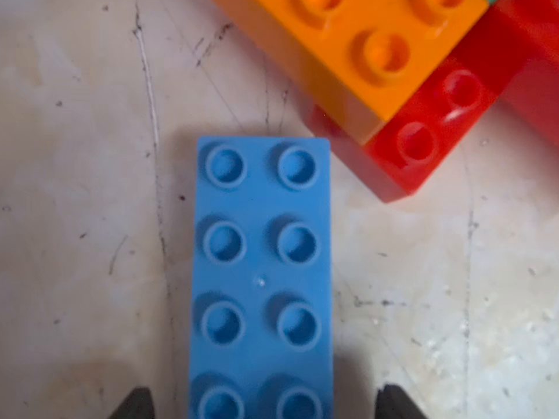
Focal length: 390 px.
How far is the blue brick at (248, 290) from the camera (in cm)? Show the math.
True span: about 3.1 cm
Edges: (192, 289), (331, 292)
Span in the image = sqrt((331 - 192)^2 + (292 - 289)^2) = 139 px
Depth = focal length * true span / span in the image = 390 * 3.1 / 139 = 8.7 cm
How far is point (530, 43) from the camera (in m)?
0.077
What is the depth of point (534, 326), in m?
0.105
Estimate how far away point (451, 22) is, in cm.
7.3
